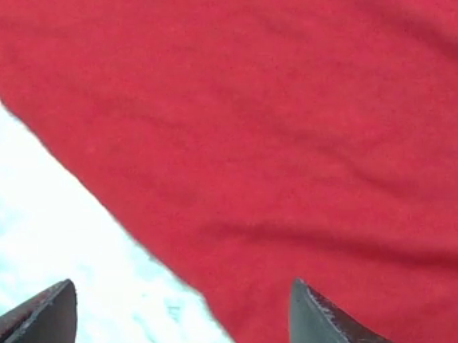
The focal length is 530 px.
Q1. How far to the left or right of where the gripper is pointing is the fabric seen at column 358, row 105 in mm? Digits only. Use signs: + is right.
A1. +92

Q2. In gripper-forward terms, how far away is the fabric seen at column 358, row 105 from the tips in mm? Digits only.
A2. 158

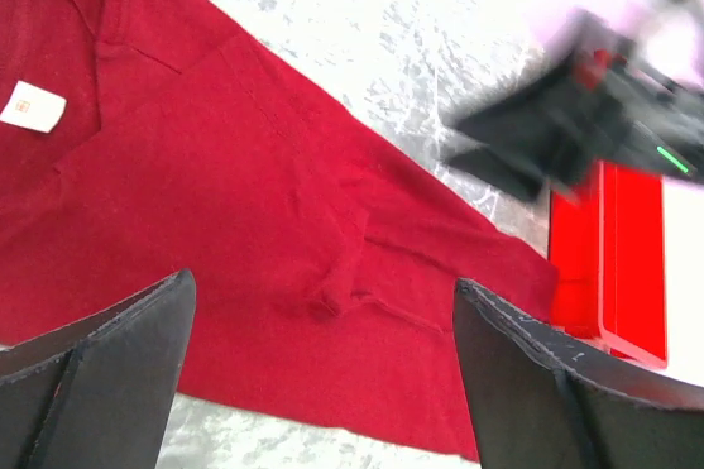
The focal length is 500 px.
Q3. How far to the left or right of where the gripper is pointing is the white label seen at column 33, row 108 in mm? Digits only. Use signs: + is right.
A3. -172

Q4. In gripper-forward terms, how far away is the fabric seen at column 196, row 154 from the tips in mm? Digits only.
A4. 174

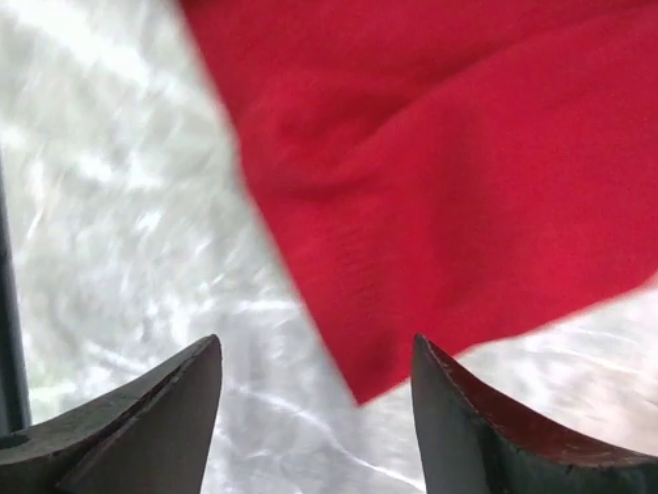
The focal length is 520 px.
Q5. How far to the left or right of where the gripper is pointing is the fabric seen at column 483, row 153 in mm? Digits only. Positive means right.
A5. +55

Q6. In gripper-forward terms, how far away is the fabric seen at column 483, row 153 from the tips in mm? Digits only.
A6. 63

